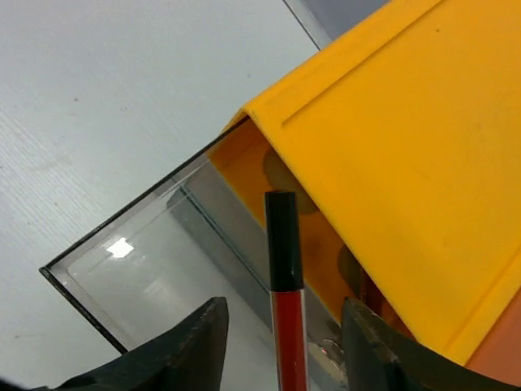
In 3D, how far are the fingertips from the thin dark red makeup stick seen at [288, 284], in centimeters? Estimated at 0.9 centimeters.
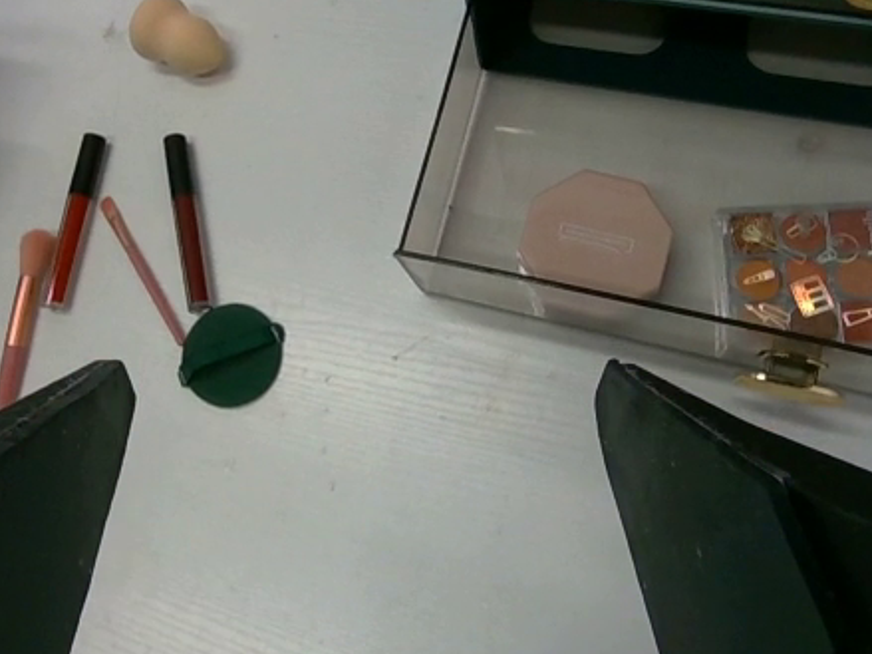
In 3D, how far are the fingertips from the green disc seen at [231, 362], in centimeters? Estimated at 25.6 centimeters.
